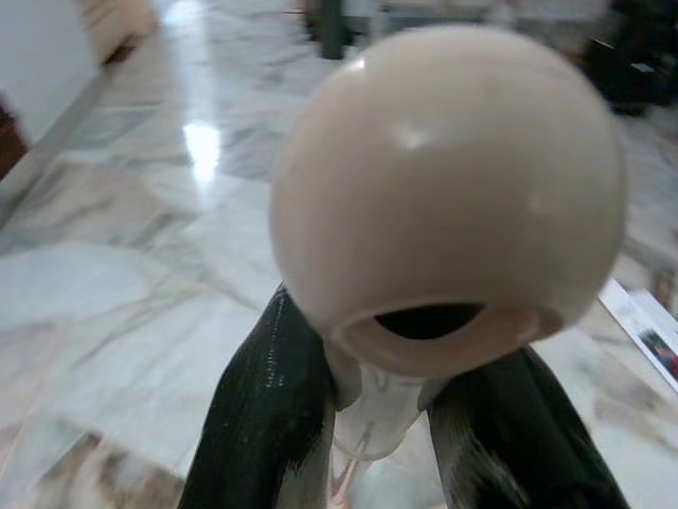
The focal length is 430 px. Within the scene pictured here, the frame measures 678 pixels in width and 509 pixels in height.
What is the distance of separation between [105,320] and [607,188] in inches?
40.04

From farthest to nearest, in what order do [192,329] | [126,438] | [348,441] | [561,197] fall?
[192,329] > [126,438] > [348,441] > [561,197]

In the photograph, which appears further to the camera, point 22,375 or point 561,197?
point 22,375

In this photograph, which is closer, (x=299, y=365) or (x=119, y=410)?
(x=299, y=365)

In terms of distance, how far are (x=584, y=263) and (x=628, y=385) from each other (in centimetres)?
98.7

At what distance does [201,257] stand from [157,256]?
0.355ft

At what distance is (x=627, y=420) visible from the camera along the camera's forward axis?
811mm

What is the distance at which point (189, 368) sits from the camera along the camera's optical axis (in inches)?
33.16

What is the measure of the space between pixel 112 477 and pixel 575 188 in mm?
860

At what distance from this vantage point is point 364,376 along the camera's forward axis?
2.76 inches

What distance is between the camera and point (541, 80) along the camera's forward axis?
6.2 centimetres

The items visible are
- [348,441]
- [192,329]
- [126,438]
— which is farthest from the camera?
[192,329]

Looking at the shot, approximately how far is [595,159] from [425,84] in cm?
2.7

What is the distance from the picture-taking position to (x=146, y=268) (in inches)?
40.06

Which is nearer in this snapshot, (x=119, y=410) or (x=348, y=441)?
(x=348, y=441)

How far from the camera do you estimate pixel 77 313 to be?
922mm

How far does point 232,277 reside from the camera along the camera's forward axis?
3.305 feet

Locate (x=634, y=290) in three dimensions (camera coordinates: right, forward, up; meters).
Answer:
(0.697, 1.032, -0.087)

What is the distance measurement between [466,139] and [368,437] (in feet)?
0.231

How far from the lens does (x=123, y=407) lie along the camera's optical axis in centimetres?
79.1

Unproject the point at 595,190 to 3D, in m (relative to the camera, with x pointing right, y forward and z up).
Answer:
(0.037, 0.063, 0.009)

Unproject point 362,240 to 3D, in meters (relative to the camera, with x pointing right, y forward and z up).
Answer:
(0.003, 0.063, 0.002)

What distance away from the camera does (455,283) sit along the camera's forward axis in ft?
0.207
